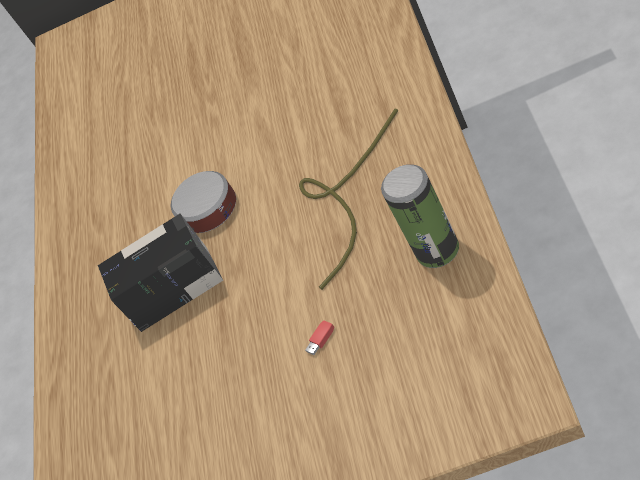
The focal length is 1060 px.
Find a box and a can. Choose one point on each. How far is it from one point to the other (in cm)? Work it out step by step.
Box: pixel (159, 273), depth ~ 130.6 cm
Can: pixel (420, 215), depth ~ 116.4 cm
Difference across the image ~ 31.4 cm
Depth difference = 130.6 - 116.4 = 14.2 cm
Distance = sqrt(difference across the image**2 + depth difference**2) = sqrt(31.4**2 + 14.2**2) = 34.5 cm
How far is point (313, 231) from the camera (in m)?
1.349
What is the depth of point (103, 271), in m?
1.336
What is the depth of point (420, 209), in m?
1.157
